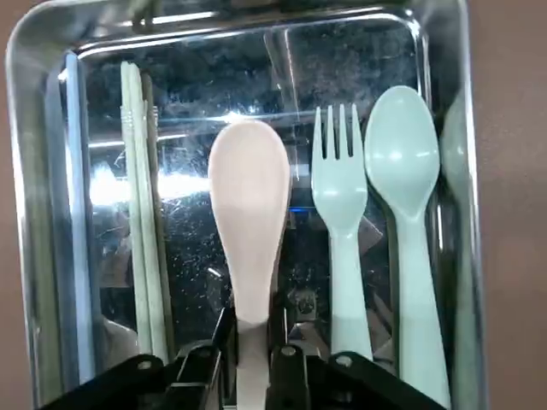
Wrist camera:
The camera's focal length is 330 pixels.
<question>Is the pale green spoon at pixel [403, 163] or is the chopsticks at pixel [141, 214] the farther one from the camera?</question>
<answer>The chopsticks.</answer>
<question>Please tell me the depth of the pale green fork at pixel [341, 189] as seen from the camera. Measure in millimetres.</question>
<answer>153 mm.</answer>
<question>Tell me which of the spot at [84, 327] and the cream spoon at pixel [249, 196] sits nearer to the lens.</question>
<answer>The cream spoon at pixel [249, 196].</answer>
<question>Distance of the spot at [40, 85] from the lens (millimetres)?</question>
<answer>167 mm.</answer>
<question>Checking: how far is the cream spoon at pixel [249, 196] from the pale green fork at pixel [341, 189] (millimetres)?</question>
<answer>42 mm.</answer>
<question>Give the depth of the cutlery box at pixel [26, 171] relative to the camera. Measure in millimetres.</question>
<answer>163 mm.</answer>
